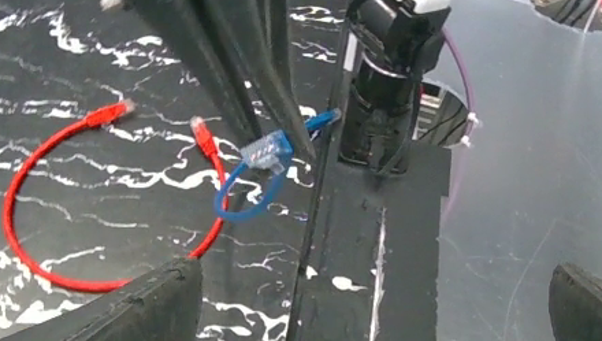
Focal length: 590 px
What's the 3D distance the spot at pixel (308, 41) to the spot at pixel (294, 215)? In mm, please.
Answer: Roughly 238 mm in a straight line.
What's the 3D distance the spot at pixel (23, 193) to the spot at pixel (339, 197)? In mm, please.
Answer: Roughly 267 mm in a straight line.
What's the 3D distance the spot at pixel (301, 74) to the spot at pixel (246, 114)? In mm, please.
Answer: Roughly 447 mm in a straight line.
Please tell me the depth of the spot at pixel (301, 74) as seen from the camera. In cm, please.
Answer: Its depth is about 65.5 cm.
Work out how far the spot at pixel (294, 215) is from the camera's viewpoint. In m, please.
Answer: About 0.542 m.
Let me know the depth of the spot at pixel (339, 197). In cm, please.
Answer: 56.1 cm, roughly.
